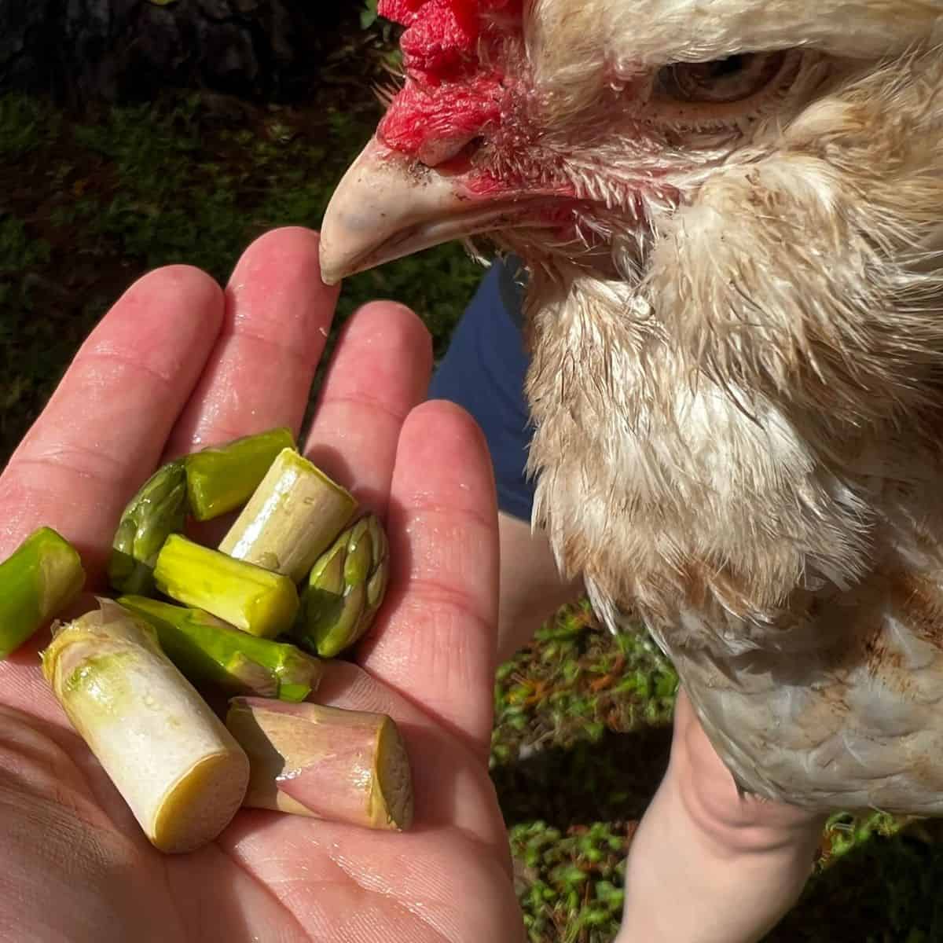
How wide does the hand have to open to take the asparagus spear piece @ (146, 728) in millimeters? Leave out the unit. 18
How wide does the hand have to open to take the green vegetable piece @ (227, 652) in millimeters? Leave out the unit. 10
So how long's the green vegetable piece @ (227, 652) in millimeters? Leave out the unit. 36
What's the span of the asparagus spear piece @ (146, 728) along its longest direction in millimeters? Leave out the unit. 39
depth of the asparagus spear piece @ (146, 728)
I need it in millimeters. Leave out the unit. 253
